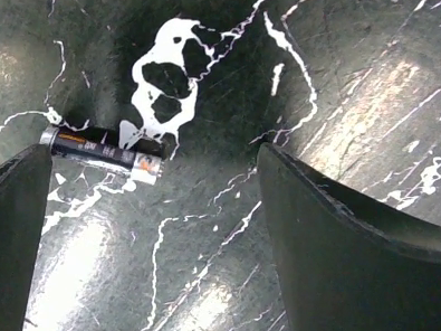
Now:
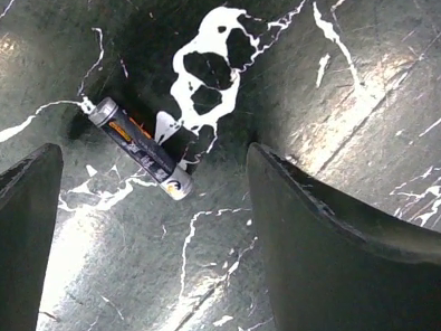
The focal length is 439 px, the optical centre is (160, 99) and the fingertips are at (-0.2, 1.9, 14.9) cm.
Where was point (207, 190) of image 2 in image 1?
[172, 197]
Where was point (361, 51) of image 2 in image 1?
[313, 59]
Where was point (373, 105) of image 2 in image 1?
[329, 112]
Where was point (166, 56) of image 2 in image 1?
[126, 67]
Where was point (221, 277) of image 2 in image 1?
[192, 283]
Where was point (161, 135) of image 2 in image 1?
[125, 144]
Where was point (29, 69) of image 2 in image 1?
out of view
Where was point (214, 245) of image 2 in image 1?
[183, 251]
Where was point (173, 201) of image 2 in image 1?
[140, 208]
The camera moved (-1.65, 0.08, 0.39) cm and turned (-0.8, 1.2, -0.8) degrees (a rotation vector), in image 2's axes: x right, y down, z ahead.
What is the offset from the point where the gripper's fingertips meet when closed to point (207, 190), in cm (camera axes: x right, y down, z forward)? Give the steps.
Same point in image 1: (172, 197)
Lens distortion: small
Corrected for the turn = (172, 197) rotated by (0.8, -1.2, 0.8) degrees = (161, 191)
Shift in x = 161 - 207 = -46 px
Pixels from centre = 161 - 160 = 1 px
Depth = (focal length * move right - pixels from centre * move ahead) / shift = (439 * (-1.65) - 1 * 0.39) / (-46) = (-724.35 - 0.39) / (-46) = -724.74 / (-46) = 15.8 cm
Right of the camera = (x - centre x) * depth / focal length = (207 - 160) * 15.8 / 439 = 1.7 cm
Down from the camera = (y - centre y) * depth / focal length = (190 - 99) * 15.8 / 439 = 3.3 cm
Offset = (right, down, depth) - fingertips = (1.7, 3.3, 15.8) - (-0.2, 1.9, 14.9) = (1.9, 1.4, 0.9) cm
Between the fingers? maybe
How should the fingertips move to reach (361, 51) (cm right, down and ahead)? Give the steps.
Same point in image 1: (313, 59)
Lens distortion: small
Corrected for the turn = (313, 59) rotated by (0.8, -1.2, 0.8) degrees = (304, 55)
Shift in x = 304 - 361 = -57 px
Pixels from centre = 304 - 160 = 144 px
Depth = (focal length * move right - pixels from centre * move ahead) / shift = (439 * (-1.65) - 144 * 0.39) / (-57) = (-724.35 - 56.16) / (-57) = -780.51 / (-57) = 13.7 cm
Right of the camera = (x - centre x) * depth / focal length = (361 - 160) * 13.7 / 439 = 6.3 cm
Down from the camera = (y - centre y) * depth / focal length = (51 - 99) * 13.7 / 439 = -1.5 cm
Offset = (right, down, depth) - fingertips = (6.3, -1.5, 13.7) - (-0.2, 1.9, 14.9) = (6.5, -3.4, -1.2) cm
Between the fingers? no
